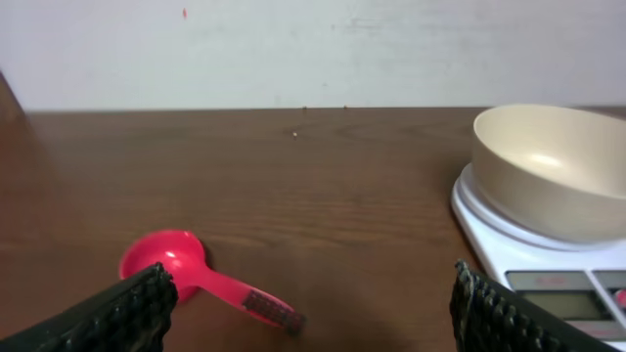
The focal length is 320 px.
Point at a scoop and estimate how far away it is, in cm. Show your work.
Position in the image: (172, 247)
Edge pixels: (132, 246), (294, 311)
Apparent size = √((294 - 132)² + (311 - 246)²) = 175 px
Real size ≈ 14.8 cm
Depth = focal length × real size / apparent size = 320 × 14.8 / 175 = 27.1 cm
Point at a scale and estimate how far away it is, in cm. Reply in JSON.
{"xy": [565, 275], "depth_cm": 25.7}
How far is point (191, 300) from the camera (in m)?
0.263
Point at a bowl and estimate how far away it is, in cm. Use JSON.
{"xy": [549, 150], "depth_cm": 34.8}
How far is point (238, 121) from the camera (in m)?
0.557
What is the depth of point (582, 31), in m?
0.534
